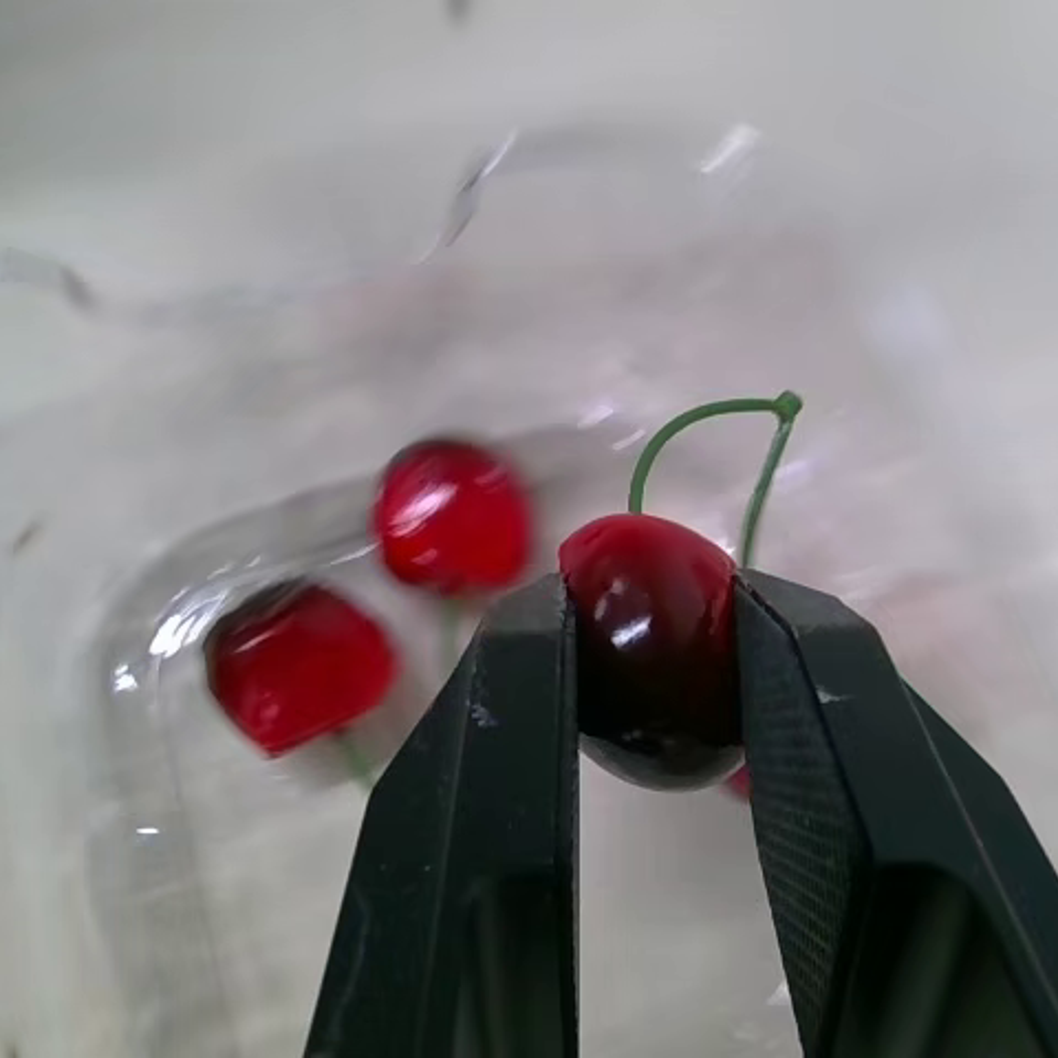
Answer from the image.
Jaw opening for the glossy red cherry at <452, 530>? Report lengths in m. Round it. 0.03
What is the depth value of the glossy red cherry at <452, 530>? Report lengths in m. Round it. 0.17
